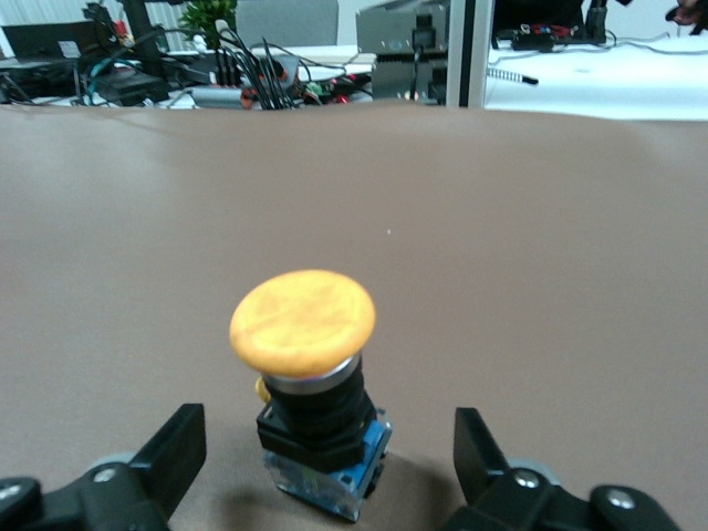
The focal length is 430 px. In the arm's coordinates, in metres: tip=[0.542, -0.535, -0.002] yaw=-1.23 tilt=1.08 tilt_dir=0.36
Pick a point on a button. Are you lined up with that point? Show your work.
Button: at (301, 322)
Where the gripper would land if lowered straight down: (330, 432)
Offset right in the picture ≈ 0.001 m
Offset up in the picture ≈ -0.023 m (as if seen from straight overhead; perspective puts the point's pixel above the landing spot)
Picture right, in the arm's axes = (cos(yaw), sin(yaw)) = (cos(-1.23), sin(-1.23)) = (0.334, -0.942)
Picture up, in the arm's axes = (-sin(yaw), cos(yaw)) = (0.942, 0.334)
Move = offset right · picture right + offset up · picture up = 0.001 · (0.334, -0.942) + (-0.023) · (0.942, 0.334) = (-0.021, -0.009) m
Target = tip + move = (0.542, -0.535) + (-0.021, -0.009) = (0.521, -0.544) m
Distance to move = √((-0.021)² + (-0.009)²) = 0.023 m
Lined up (within 0.02 m)? 0.023 ≥ 0.02, so no
